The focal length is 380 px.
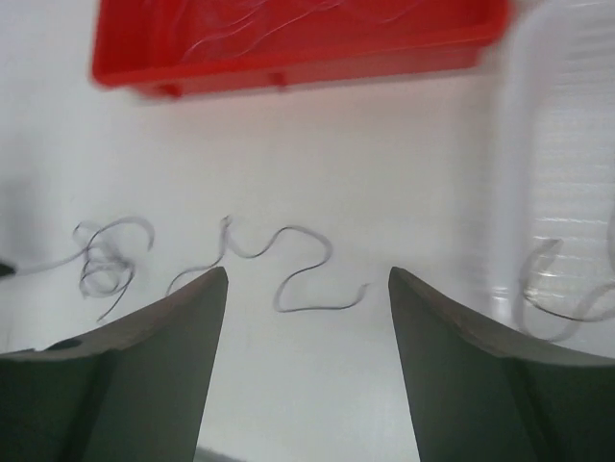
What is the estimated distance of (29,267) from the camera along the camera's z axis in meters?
0.533

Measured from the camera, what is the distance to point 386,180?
394mm

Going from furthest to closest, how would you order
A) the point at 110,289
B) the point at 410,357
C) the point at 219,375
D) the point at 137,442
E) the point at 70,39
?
1. the point at 70,39
2. the point at 110,289
3. the point at 219,375
4. the point at 410,357
5. the point at 137,442

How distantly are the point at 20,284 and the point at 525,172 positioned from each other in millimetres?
658

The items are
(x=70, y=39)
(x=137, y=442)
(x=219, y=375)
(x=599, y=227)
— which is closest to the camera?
(x=137, y=442)

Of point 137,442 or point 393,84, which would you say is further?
point 393,84

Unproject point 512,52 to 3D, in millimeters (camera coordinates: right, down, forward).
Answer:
(186, -161, 338)

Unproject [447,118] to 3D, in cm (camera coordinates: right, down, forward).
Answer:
(14.3, -11.4, 38.3)

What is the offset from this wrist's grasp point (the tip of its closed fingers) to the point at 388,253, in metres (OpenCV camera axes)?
(0.085, 0.006, 0.236)

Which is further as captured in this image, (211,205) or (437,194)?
(211,205)

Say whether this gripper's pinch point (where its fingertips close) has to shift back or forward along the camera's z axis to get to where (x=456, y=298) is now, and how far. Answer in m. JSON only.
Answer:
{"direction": "forward", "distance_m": 0.211}

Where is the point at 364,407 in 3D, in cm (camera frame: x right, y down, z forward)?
(5.8, 18.0, 37.6)

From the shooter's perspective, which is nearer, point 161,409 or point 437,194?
point 161,409

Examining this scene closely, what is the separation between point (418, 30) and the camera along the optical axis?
38.9 centimetres

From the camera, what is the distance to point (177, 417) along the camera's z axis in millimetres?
94

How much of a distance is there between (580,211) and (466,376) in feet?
1.075

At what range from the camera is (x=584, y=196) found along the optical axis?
326 millimetres

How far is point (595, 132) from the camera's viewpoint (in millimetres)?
330

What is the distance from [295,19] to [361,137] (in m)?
0.165

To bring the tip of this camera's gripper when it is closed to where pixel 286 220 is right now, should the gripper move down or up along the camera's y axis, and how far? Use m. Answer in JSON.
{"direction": "up", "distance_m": 0.029}

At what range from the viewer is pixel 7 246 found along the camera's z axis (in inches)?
21.68

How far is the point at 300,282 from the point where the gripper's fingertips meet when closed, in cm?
26.4

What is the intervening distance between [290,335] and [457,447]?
33.6 cm

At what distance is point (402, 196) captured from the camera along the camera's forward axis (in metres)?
0.387

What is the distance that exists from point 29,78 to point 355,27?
20.31 inches

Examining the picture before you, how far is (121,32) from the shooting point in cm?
48.5

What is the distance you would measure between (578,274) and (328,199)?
0.242 metres
